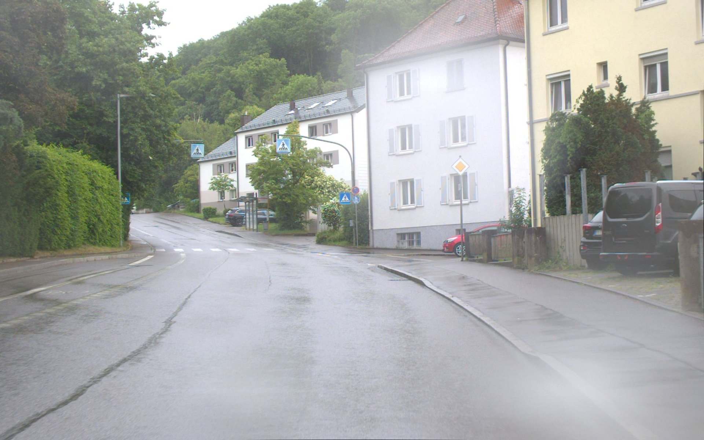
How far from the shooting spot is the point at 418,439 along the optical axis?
848cm

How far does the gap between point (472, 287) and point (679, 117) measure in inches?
557

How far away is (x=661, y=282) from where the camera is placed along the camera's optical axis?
21.9 metres

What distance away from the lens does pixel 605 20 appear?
38.5 meters

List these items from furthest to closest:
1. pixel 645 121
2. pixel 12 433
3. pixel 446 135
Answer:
pixel 446 135, pixel 645 121, pixel 12 433

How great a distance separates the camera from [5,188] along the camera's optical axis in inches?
1581

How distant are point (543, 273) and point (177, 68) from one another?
143 ft

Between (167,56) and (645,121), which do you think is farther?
(167,56)

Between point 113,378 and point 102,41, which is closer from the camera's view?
point 113,378

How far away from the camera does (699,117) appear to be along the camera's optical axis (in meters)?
35.3

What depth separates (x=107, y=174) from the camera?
5719 centimetres

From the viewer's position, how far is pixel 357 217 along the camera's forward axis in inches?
2693

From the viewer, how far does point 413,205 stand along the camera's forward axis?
6369 centimetres

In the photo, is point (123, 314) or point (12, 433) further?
point (123, 314)

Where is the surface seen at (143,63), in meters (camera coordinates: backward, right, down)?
(-65.61, -10.74, -7.90)

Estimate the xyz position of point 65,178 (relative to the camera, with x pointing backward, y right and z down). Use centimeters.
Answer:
(-4908, -1111, -146)

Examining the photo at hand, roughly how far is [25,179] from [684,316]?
2970 centimetres

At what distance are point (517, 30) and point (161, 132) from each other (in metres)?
22.6

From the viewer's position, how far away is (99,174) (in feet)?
185

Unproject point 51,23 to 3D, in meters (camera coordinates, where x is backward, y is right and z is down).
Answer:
(-41.02, -9.73, -6.22)

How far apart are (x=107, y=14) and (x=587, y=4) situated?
37834 millimetres

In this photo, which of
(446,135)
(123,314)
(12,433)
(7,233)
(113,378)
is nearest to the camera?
(12,433)

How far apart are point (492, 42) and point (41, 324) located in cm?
4470
